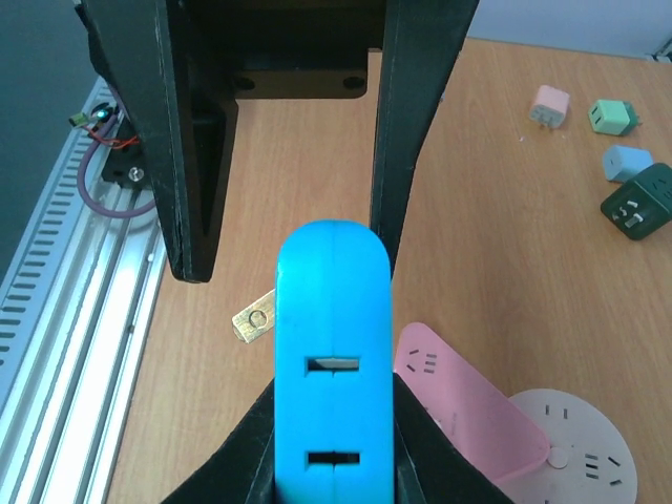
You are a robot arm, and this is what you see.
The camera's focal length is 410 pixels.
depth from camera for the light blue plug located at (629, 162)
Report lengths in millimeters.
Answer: Depth: 480mm.
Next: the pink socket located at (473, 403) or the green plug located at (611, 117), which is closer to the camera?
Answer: The pink socket is nearer the lens.
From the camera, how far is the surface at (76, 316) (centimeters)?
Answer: Estimated at 35.3cm.
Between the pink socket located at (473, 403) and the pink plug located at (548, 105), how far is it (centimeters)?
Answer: Estimated: 40.4cm.
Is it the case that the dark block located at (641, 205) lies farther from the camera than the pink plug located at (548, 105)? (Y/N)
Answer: N.
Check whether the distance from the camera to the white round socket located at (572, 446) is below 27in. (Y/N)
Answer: Y.
